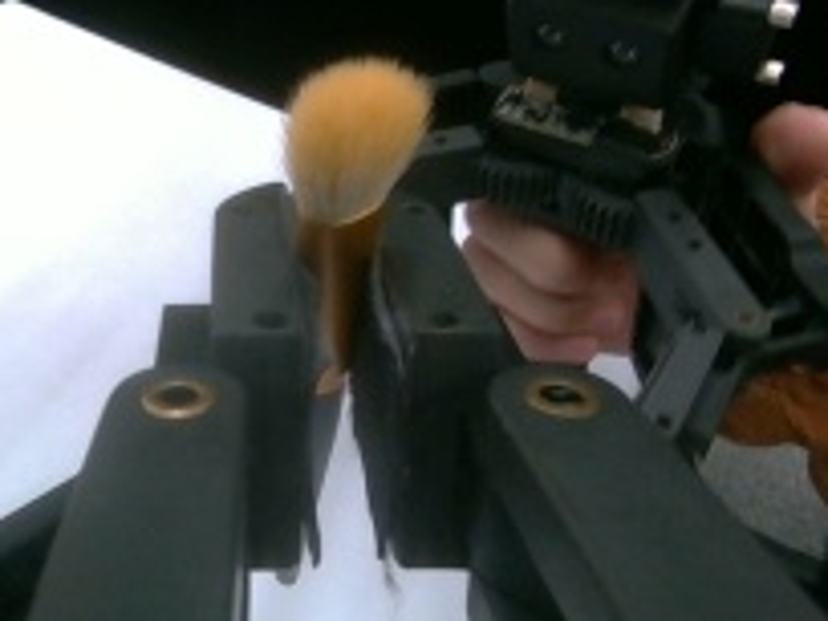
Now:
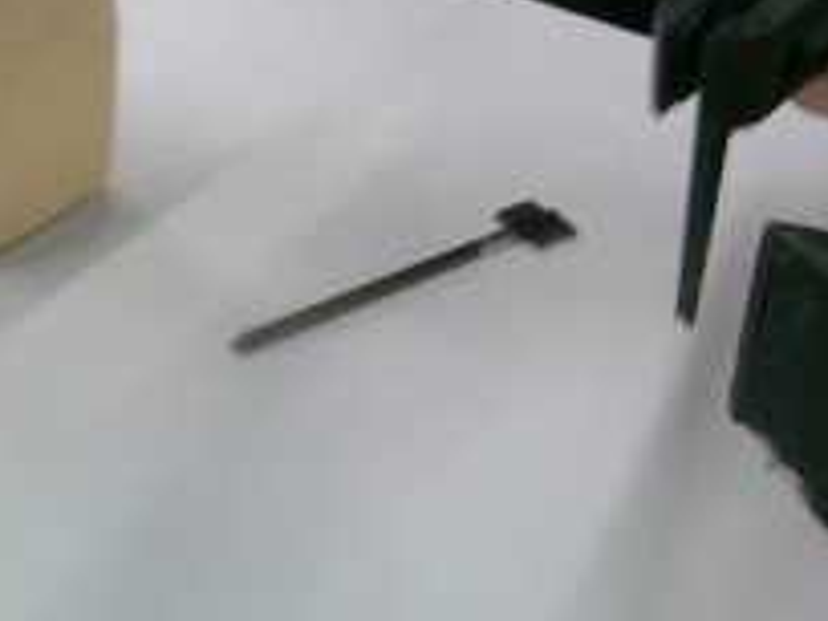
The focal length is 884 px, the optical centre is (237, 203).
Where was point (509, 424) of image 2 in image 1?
out of view
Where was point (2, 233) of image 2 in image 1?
out of view
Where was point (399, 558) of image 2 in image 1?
out of view
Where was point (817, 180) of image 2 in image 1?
hidden
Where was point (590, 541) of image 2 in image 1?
out of view
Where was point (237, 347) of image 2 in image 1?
out of view
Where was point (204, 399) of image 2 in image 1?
out of view
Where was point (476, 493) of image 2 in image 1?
out of view
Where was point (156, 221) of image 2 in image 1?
out of view
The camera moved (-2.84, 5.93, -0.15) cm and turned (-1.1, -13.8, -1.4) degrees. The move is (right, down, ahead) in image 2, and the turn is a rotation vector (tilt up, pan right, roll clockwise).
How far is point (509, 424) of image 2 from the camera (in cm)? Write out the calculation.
Same point in image 1: out of view, so can't triangulate
Depth by eye ≈ 27.6 cm
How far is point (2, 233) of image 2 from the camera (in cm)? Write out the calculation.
Same point in image 1: out of view, so can't triangulate
Depth by eye ≈ 30.4 cm
